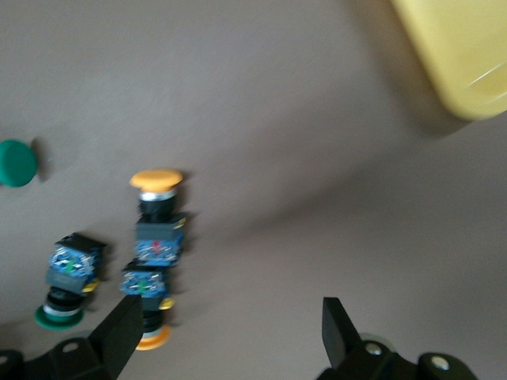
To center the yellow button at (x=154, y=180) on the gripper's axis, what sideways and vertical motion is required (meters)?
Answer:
0.069 metres to the left, then 0.059 metres up
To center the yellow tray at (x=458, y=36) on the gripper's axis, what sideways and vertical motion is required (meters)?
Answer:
0.178 metres to the right, then 0.176 metres up
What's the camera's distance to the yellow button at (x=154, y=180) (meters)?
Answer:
Roughly 0.243 metres
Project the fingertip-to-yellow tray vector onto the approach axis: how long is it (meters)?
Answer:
Roughly 0.104 metres
